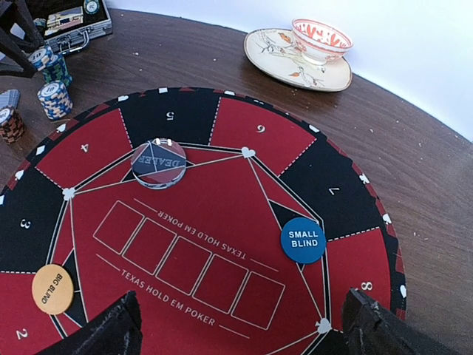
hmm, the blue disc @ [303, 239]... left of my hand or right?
To center on the blue disc @ [303, 239], the arm must translate right.
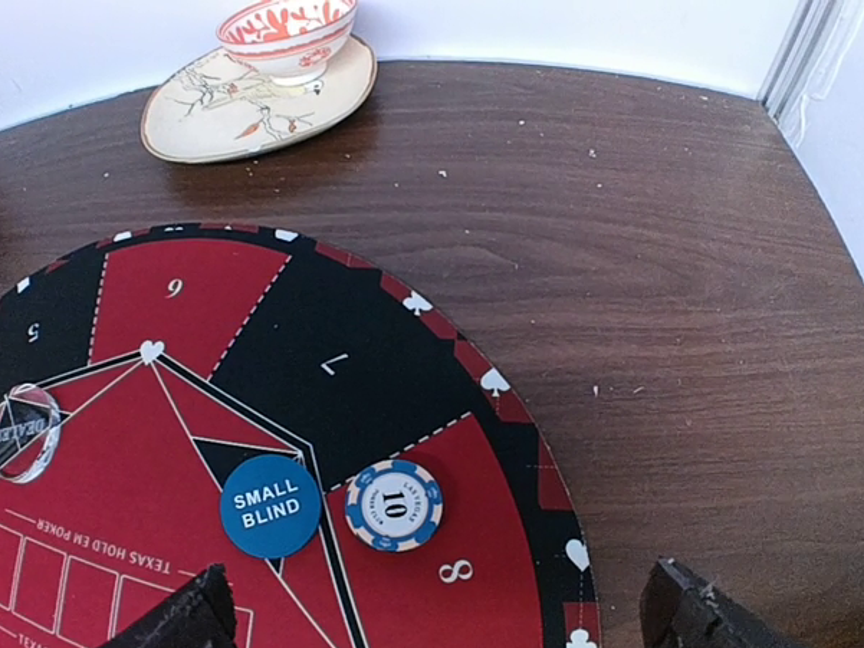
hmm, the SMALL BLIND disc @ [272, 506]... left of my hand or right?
To center on the SMALL BLIND disc @ [272, 506], the arm must translate left.
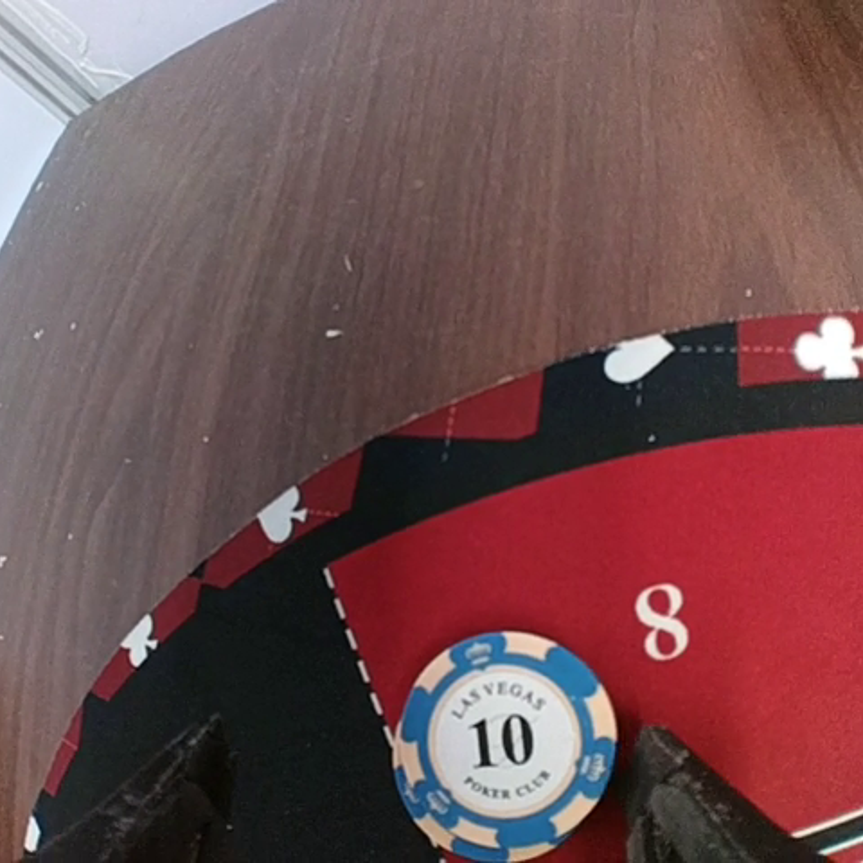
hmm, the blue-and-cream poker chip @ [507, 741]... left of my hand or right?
To center on the blue-and-cream poker chip @ [507, 741], the arm must translate right.
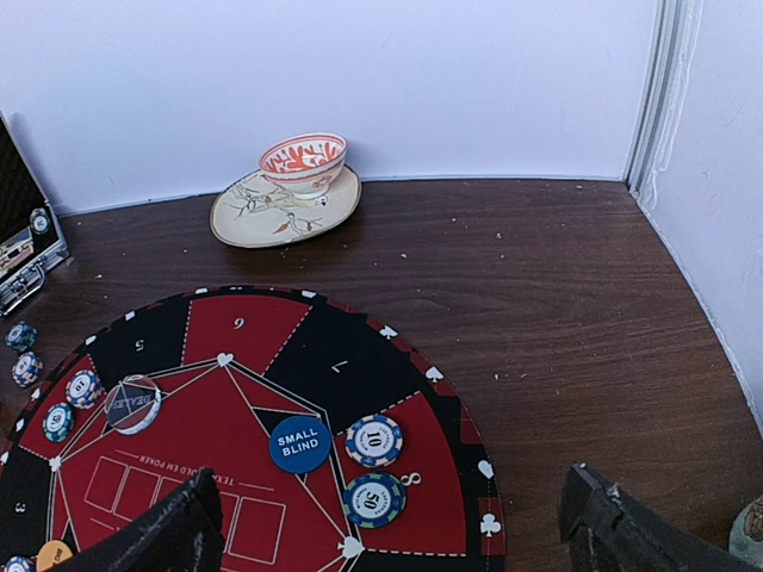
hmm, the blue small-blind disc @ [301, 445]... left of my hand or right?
To center on the blue small-blind disc @ [301, 445], the arm must translate left.
